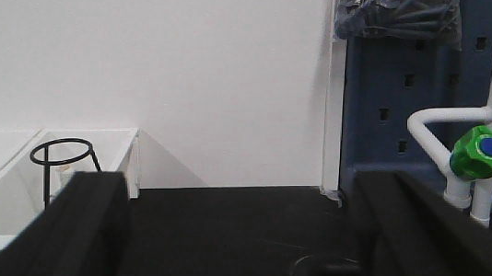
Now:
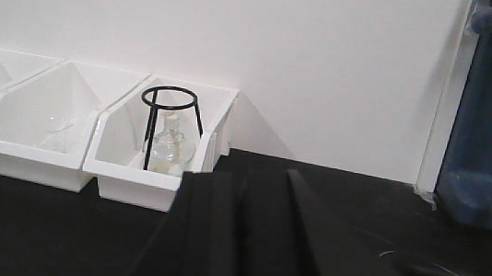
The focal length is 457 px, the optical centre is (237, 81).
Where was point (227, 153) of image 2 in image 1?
[136, 195]
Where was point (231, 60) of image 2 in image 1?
[124, 100]
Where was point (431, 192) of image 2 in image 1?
[336, 190]
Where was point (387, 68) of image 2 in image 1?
[274, 82]
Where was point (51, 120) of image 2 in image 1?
out of view
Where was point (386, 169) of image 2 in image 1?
[293, 177]
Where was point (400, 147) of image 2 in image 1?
[301, 153]
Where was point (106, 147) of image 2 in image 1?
out of view
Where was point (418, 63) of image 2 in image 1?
[301, 72]
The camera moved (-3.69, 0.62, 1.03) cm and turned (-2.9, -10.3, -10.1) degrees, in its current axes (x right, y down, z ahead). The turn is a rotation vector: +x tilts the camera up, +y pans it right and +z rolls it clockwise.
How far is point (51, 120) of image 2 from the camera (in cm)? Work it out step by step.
In image 1: out of view, so can't triangulate
Depth by eye ~ 75.5 cm
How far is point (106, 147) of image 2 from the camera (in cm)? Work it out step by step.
In image 1: out of view, so can't triangulate
Depth by eye ~ 62.5 cm
